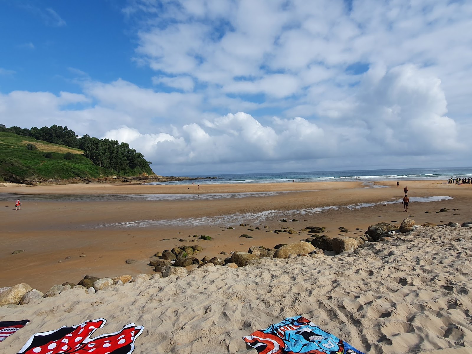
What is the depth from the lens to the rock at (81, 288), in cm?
537.3
